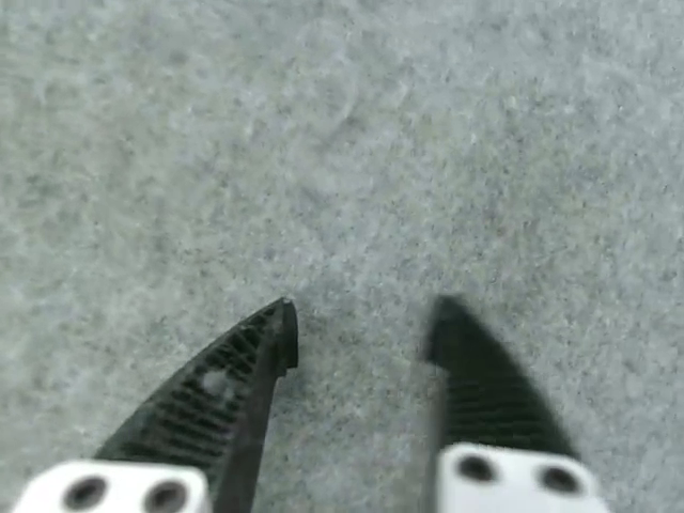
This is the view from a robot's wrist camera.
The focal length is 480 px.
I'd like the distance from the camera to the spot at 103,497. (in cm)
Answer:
7
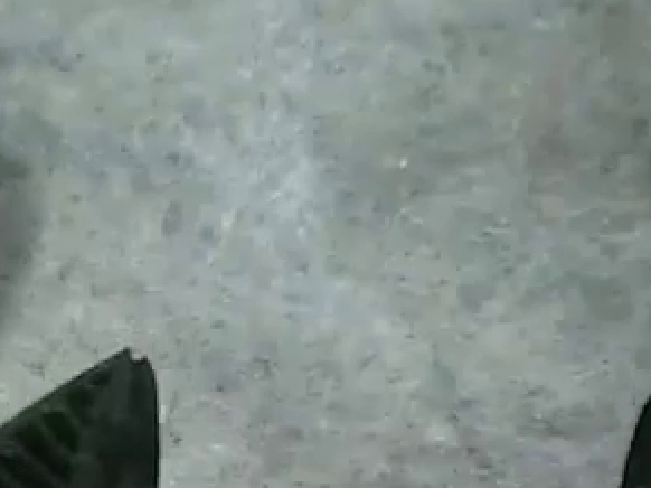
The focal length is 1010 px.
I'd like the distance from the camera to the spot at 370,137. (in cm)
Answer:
15
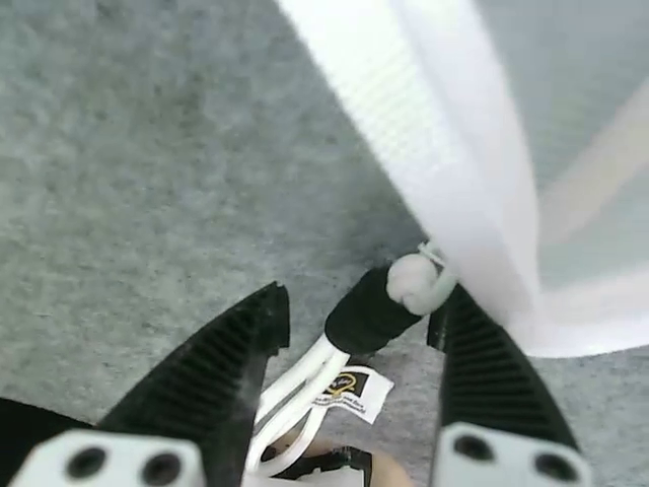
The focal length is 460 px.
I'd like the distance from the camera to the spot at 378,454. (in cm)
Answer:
20
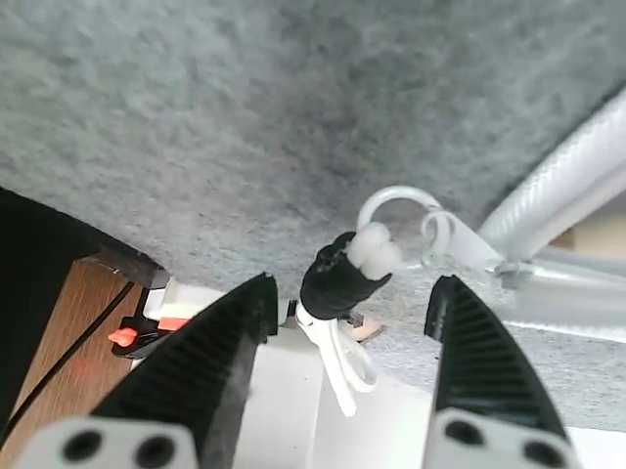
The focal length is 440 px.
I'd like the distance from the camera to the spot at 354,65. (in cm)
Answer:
8
